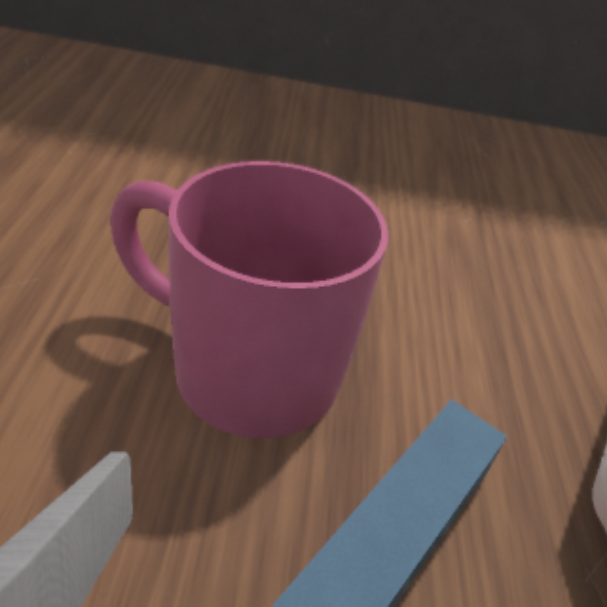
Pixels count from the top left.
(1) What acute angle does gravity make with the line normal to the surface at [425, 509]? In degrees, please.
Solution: 0°
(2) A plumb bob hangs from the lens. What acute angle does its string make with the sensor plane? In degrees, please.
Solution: 41°
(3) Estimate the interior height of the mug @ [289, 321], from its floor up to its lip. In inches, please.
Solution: 2.6 inches
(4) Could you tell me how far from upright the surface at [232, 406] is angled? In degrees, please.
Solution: 4°
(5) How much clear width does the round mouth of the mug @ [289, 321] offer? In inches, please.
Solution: 2.6 inches
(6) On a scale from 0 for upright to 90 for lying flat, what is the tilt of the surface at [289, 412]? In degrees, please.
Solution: 4°
